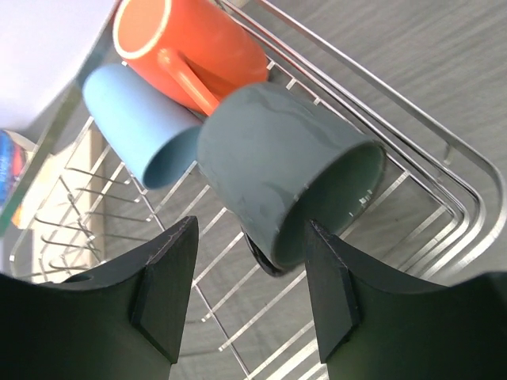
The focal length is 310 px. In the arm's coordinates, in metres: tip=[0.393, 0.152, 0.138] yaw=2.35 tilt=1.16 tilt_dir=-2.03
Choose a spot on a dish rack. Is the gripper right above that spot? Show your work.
Dish rack: at (428, 223)
Spot straight below the gripper: (258, 227)
Gap right in the picture ≈ 0.061 m
Gap up in the picture ≈ 0.006 m
Picture right, in the arm's axes = (cos(yaw), sin(yaw)) = (cos(2.35), sin(2.35)) = (-0.703, 0.711)
Picture up, in the arm's axes = (-sin(yaw), cos(yaw)) = (-0.711, -0.703)
Move = gap right × picture right + gap up × picture up = 0.061 × (-0.703, 0.711) + 0.006 × (-0.711, -0.703) = (-0.047, 0.039) m
Goal = tip + move = (0.393, 0.152) + (-0.047, 0.039) = (0.346, 0.191) m
Distance to move = √((-0.047)² + 0.039²) = 0.061 m
Lined up (within 0.02 m)? 0.061 ≥ 0.02, so no
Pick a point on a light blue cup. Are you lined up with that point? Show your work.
Light blue cup: at (152, 132)
Spot straight below the gripper: (258, 227)
Gap right in the picture ≈ -0.112 m
Gap up in the picture ≈ 0.077 m
Picture right, in the arm's axes = (cos(yaw), sin(yaw)) = (cos(2.35), sin(2.35)) = (-0.703, 0.711)
Picture up, in the arm's axes = (-sin(yaw), cos(yaw)) = (-0.711, -0.703)
Move = gap right × picture right + gap up × picture up = -0.112 × (-0.703, 0.711) + 0.077 × (-0.711, -0.703) = (0.024, -0.134) m
Goal = tip + move = (0.393, 0.152) + (0.024, -0.134) = (0.417, 0.018) m
Distance to move = √(0.024² + (-0.134)²) = 0.136 m
Lined up (within 0.02 m)? 0.136 ≥ 0.02, so no
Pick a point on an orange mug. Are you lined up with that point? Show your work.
Orange mug: at (184, 45)
Spot straight below the gripper: (258, 227)
Gap right in the picture ≈ -0.048 m
Gap up in the picture ≈ 0.114 m
Picture right, in the arm's axes = (cos(yaw), sin(yaw)) = (cos(2.35), sin(2.35)) = (-0.703, 0.711)
Picture up, in the arm's axes = (-sin(yaw), cos(yaw)) = (-0.711, -0.703)
Move = gap right × picture right + gap up × picture up = -0.048 × (-0.703, 0.711) + 0.114 × (-0.711, -0.703) = (-0.047, -0.114) m
Goal = tip + move = (0.393, 0.152) + (-0.047, -0.114) = (0.346, 0.038) m
Distance to move = √((-0.047)² + (-0.114)²) = 0.123 m
Lined up (within 0.02 m)? 0.123 ≥ 0.02, so no
